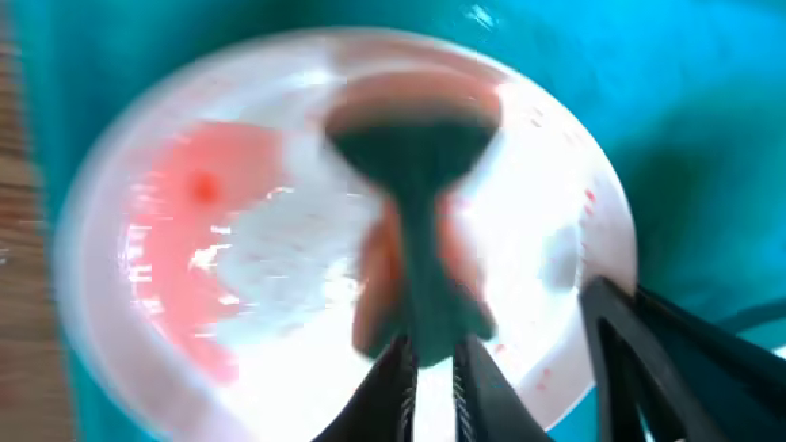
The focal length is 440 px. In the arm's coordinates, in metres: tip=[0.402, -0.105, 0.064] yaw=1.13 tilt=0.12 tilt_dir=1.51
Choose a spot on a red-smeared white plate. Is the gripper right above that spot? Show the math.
Red-smeared white plate: pixel (271, 273)
Spot straight below the gripper: (412, 223)
Gap right in the picture ≈ -0.050 m
Gap up in the picture ≈ -0.018 m
Picture right, in the arm's axes = (cos(yaw), sin(yaw)) = (cos(1.13), sin(1.13)) = (0.427, 0.904)
Picture up, in the arm's axes = (-sin(yaw), cos(yaw)) = (-0.904, 0.427)
Move = gap right × picture right + gap up × picture up = -0.050 × (0.427, 0.904) + (-0.018) × (-0.904, 0.427) = (-0.005, -0.053) m
Target = tip + move = (0.402, -0.105) + (-0.005, -0.053) = (0.397, -0.158) m
Length of the move = √((-0.005)² + (-0.053)²) = 0.053 m
Lined up (within 0.02 m)? 0.053 ≥ 0.02, so no
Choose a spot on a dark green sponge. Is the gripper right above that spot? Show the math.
Dark green sponge: pixel (412, 157)
Spot straight below the gripper: (412, 223)
Gap right in the picture ≈ 0.001 m
Gap up in the picture ≈ 0.024 m
Picture right, in the arm's axes = (cos(yaw), sin(yaw)) = (cos(1.13), sin(1.13)) = (0.427, 0.904)
Picture up, in the arm's axes = (-sin(yaw), cos(yaw)) = (-0.904, 0.427)
Move = gap right × picture right + gap up × picture up = 0.001 × (0.427, 0.904) + 0.024 × (-0.904, 0.427) = (-0.021, 0.011) m
Target = tip + move = (0.402, -0.105) + (-0.021, 0.011) = (0.381, -0.094) m
Length of the move = √((-0.021)² + 0.011²) = 0.024 m
Lined up (within 0.02 m)? 0.024 ≥ 0.02, so no
